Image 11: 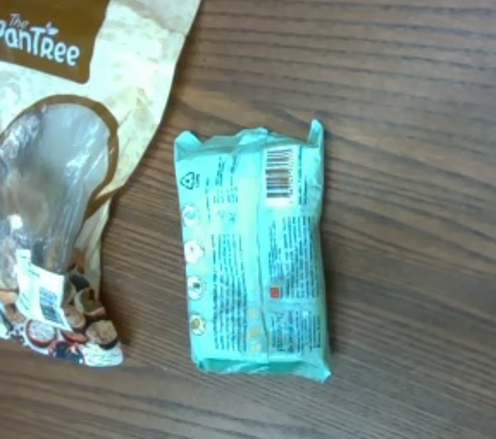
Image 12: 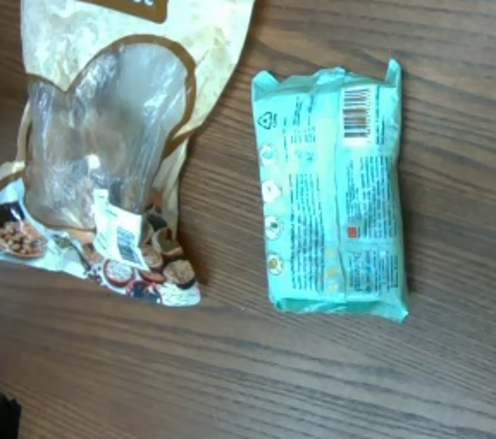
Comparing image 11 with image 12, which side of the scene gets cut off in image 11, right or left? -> left
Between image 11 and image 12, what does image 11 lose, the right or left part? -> left
